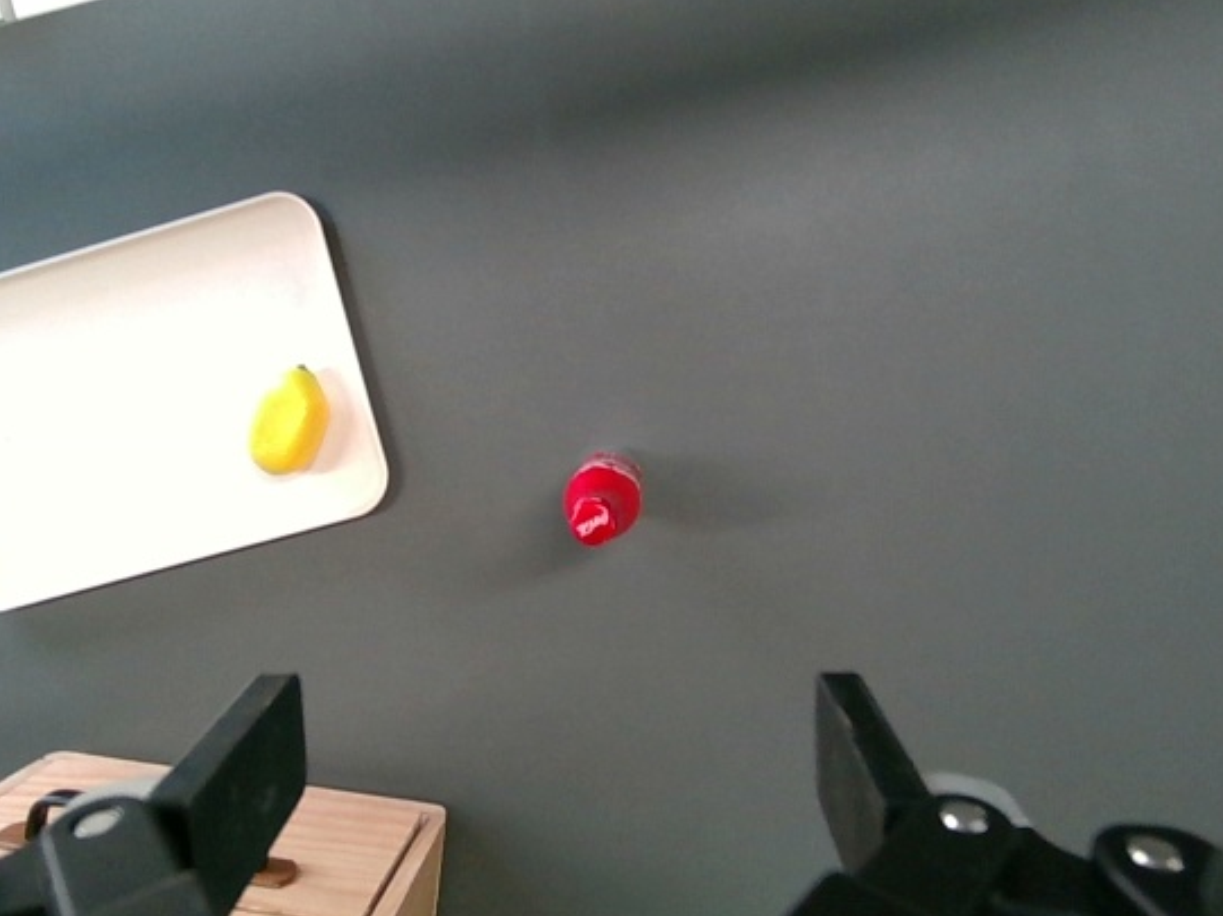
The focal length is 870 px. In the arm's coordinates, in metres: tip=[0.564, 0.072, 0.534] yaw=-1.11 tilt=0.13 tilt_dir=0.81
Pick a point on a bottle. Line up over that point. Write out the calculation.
Bottle: pixel (600, 503)
Spot straight below the gripper: (627, 452)
Offset right in the image ≈ -0.012 m
Offset up in the image ≈ -0.017 m
Image right, in the arm's axes = (cos(yaw), sin(yaw)) = (cos(-1.11), sin(-1.11)) = (0.445, -0.896)
Image up, in the arm's axes = (-sin(yaw), cos(yaw)) = (0.896, 0.445)
Move = offset right × image right + offset up × image up = -0.012 × (0.445, -0.896) + (-0.017) × (0.896, 0.445) = (-0.021, 0.003) m
Target = tip + move = (0.564, 0.072) + (-0.021, 0.003) = (0.543, 0.075) m
Length of the move = √((-0.021)² + 0.003²) = 0.021 m
Lined up before the move (within 0.02 m)? 0.021 ≥ 0.02, so no
